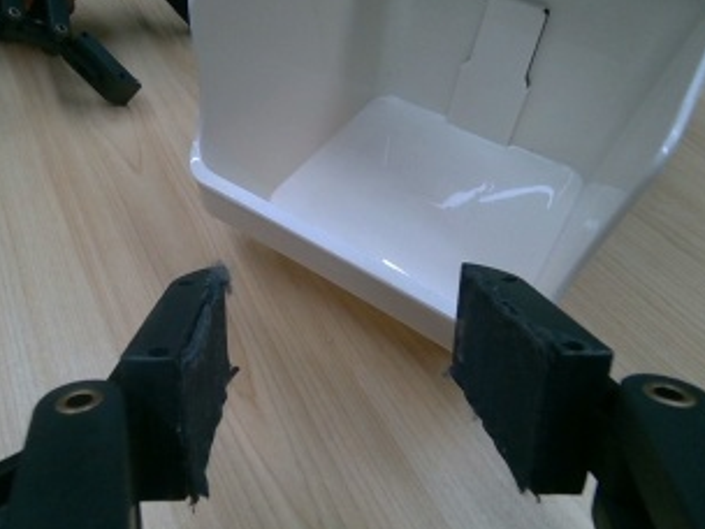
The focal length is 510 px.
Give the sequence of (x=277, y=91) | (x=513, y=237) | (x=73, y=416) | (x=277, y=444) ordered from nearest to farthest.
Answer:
1. (x=73, y=416)
2. (x=277, y=444)
3. (x=277, y=91)
4. (x=513, y=237)

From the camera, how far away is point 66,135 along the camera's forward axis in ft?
0.87

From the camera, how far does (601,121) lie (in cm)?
25.4

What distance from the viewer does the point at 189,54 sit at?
0.33 meters

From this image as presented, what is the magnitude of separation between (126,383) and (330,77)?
0.712ft

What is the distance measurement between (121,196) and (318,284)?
111 mm

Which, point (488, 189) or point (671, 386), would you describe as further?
point (488, 189)

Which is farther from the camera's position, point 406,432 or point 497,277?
point 406,432

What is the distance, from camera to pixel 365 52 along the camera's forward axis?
0.27 m

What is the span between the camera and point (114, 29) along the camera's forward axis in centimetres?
34.1

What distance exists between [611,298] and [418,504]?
5.05 inches

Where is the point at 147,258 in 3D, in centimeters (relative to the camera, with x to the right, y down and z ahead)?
(-9.2, -0.3, 21.9)

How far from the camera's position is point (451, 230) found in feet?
0.80

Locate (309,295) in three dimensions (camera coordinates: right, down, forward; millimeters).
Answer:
(-19, 13, 215)

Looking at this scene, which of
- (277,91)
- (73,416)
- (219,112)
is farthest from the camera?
(277,91)

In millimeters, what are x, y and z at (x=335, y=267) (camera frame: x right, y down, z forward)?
(-7, 1, 177)

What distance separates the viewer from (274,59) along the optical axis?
8.41 inches

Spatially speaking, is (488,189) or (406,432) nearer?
(406,432)

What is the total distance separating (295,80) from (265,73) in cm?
2.2

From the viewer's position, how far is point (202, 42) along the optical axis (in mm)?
177

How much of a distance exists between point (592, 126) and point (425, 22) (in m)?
0.10

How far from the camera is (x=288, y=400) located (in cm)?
18.5

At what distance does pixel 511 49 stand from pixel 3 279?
25.8 centimetres
